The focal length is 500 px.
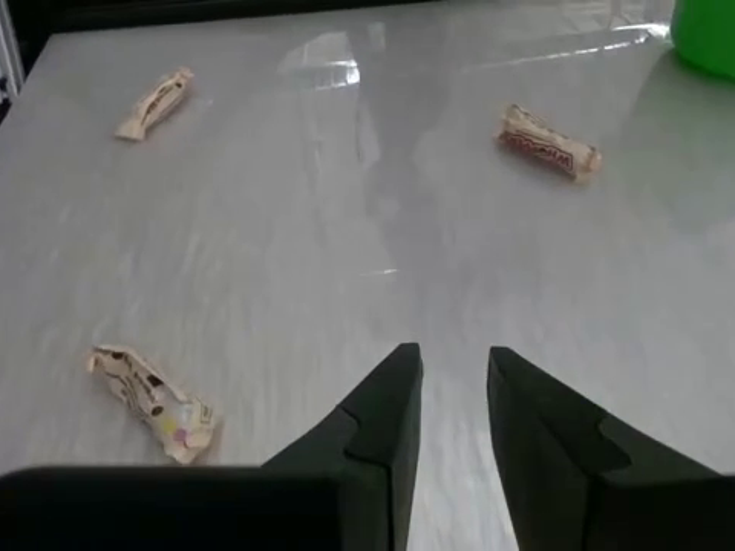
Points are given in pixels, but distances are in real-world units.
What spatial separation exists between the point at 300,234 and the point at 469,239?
0.100 metres

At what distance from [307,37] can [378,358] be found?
349 mm

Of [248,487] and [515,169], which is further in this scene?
[515,169]

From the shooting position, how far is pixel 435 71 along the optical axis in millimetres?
418

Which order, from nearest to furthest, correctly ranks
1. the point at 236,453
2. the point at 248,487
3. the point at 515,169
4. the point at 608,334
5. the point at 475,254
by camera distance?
the point at 248,487
the point at 236,453
the point at 608,334
the point at 475,254
the point at 515,169

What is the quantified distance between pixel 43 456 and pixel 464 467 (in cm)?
18.0

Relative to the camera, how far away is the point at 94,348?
9.23 inches

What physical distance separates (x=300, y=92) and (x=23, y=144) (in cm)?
20.2

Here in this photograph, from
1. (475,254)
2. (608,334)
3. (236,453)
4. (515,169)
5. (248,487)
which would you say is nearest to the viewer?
(248,487)

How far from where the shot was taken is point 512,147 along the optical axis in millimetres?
345

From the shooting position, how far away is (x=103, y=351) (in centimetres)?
23.3

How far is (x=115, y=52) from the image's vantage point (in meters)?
0.463

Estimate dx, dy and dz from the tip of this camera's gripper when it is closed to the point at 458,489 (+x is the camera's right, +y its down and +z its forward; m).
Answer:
(0.018, 0.069, 0.094)

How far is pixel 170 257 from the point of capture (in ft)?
0.968

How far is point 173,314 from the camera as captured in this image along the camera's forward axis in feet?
0.881

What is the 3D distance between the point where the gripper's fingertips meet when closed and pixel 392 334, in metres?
0.145

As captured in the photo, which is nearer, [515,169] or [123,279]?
[123,279]

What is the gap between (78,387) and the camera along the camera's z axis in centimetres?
24.4

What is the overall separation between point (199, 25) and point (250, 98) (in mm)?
151

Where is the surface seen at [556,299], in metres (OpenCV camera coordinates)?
(0.102, 0.013, 0.260)

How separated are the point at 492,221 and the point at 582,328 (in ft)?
0.287

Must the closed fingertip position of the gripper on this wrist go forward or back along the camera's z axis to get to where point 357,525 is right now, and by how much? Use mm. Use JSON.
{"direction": "back", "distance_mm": 69}

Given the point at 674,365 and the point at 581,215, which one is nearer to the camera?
the point at 674,365

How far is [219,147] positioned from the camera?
363mm

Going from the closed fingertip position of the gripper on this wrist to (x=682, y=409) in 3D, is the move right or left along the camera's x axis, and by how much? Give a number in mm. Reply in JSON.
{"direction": "right", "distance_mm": 124}

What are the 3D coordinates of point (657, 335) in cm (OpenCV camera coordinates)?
(14.7, 3.1, 24.1)

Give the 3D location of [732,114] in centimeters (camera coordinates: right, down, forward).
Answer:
(28.1, -12.5, 36.0)
